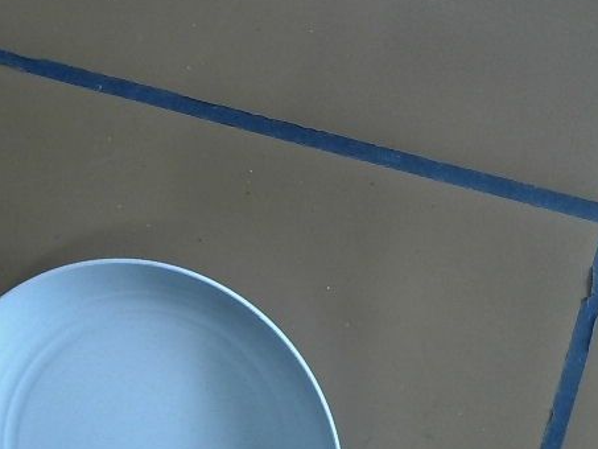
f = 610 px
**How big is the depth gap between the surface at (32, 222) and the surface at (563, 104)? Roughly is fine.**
Just about 0.05 meters.

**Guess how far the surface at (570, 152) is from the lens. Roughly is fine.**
Close to 0.31 meters.

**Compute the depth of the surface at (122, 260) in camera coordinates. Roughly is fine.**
The surface at (122, 260) sits about 0.32 meters away.

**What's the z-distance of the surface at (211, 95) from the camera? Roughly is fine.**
Looks like 0.34 meters.

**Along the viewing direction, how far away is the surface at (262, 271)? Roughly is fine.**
About 0.34 meters from the camera.

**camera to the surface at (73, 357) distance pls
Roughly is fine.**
The camera is 0.35 meters from the surface at (73, 357).

